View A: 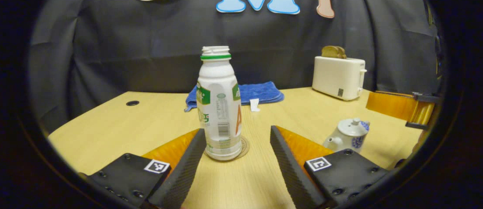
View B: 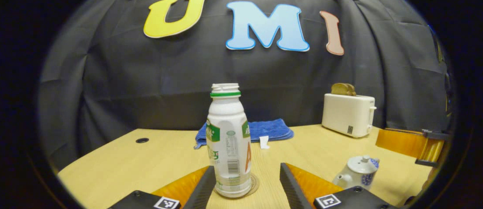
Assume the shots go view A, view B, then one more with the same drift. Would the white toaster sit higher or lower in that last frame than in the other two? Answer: lower
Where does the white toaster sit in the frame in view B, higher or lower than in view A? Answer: lower
